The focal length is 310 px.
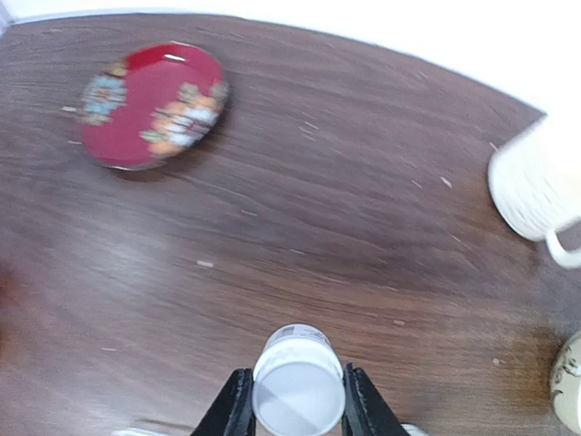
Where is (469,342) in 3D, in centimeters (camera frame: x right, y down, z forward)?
(15.2, 10.7, 22.3)

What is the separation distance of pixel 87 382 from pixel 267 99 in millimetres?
308

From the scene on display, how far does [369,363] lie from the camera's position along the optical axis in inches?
8.58

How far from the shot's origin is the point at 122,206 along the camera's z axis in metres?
0.251

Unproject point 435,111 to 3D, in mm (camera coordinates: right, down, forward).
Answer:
(153, -113, 294)

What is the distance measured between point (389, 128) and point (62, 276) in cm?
33.8

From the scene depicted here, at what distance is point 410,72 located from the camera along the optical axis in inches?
12.23

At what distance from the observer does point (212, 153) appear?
0.882ft

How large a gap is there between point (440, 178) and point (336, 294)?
5.77 inches

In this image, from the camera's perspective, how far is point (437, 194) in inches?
10.38

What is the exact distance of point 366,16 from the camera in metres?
0.316

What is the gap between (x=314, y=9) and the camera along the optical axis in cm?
32.6

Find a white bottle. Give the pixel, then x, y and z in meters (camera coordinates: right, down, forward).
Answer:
(295, 360), at (0.001, 0.043, 0.088)

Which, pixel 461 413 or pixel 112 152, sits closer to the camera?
pixel 461 413

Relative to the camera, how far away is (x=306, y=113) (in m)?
0.285

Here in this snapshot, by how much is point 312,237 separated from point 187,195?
0.111 meters

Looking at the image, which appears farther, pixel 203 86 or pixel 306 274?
pixel 203 86
